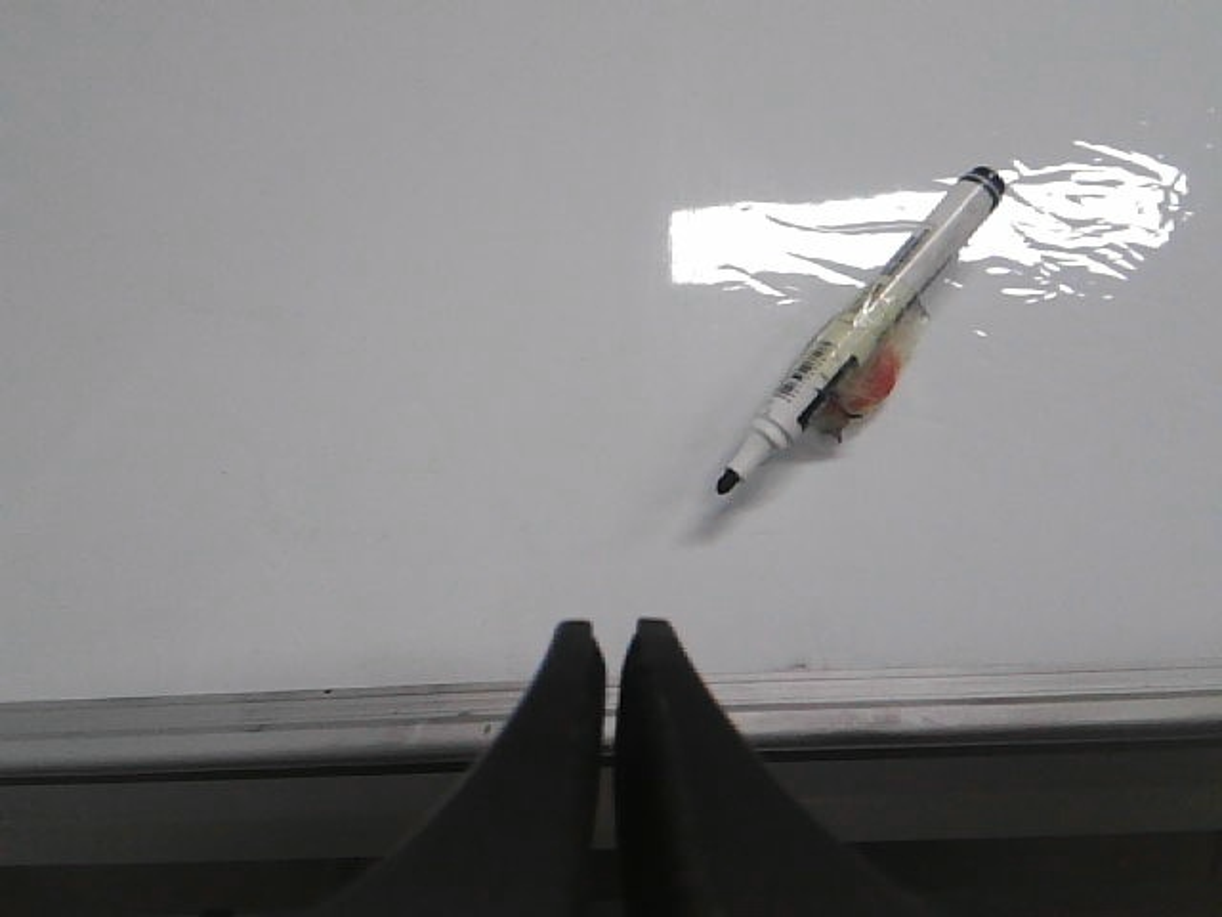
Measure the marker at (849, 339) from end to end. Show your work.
Actual span ≈ 13.4 cm
Endpoints: (716, 484), (1000, 177)
Span in pixels = √((1000 − 716)² + (484 − 177)²) = 418 px
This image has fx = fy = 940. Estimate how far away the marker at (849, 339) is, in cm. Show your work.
Distance = focal length × actual span ÷ span in pixels = 940 × 13.4 ÷ 418 = 30.1 cm
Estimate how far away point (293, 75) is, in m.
0.349
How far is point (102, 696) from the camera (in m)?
0.287
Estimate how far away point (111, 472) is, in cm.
30.6
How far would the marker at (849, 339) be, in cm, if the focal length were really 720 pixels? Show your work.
Distance = focal length × actual span ÷ span in pixels = 720 × 13.4 ÷ 418 = 23.1 cm
